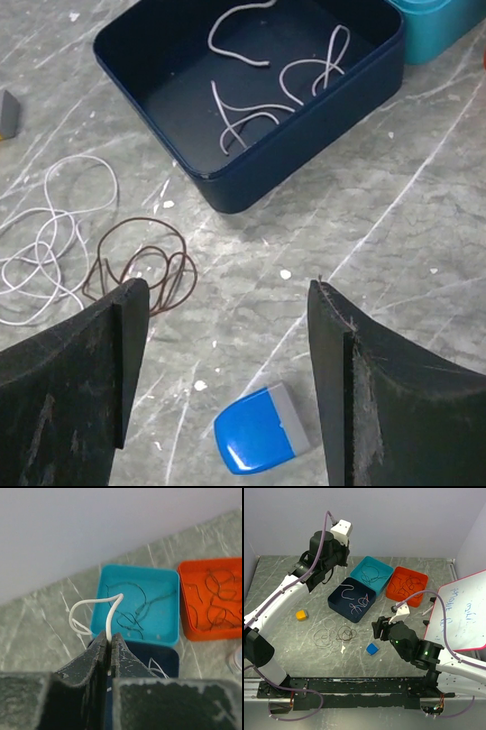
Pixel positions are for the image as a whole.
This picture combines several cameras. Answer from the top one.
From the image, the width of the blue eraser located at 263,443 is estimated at 5.2 cm.
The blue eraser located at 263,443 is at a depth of 28.3 cm.
